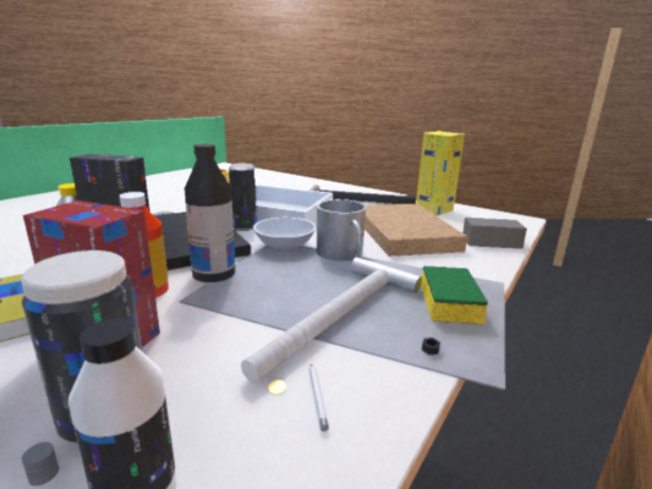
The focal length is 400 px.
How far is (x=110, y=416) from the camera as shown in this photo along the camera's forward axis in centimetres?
24.3

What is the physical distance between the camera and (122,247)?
16.25 inches

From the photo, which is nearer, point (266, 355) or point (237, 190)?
point (266, 355)

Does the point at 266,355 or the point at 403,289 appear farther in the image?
the point at 403,289

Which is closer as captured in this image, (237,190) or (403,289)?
(403,289)

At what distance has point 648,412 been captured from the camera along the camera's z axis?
2.615ft

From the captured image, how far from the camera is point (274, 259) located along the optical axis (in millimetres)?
700

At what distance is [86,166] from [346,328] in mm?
438

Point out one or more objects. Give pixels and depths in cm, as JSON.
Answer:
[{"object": "can", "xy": [242, 196], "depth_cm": 80.8}, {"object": "pencil", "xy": [318, 399], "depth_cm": 38.5}, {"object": "hammer", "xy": [367, 197], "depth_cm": 106.6}, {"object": "sponge", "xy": [453, 295], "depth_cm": 52.5}]

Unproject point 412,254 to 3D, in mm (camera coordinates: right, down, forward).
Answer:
(162, 19, 742)

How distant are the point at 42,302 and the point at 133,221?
147 millimetres

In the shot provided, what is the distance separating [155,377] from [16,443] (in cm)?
18.0

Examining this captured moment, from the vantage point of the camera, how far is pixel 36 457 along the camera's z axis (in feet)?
0.99

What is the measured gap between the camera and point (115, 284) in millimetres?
314

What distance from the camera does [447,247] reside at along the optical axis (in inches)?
29.60

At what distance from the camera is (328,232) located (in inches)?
27.13

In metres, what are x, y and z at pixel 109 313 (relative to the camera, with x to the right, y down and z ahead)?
(-0.167, 0.053, 0.310)
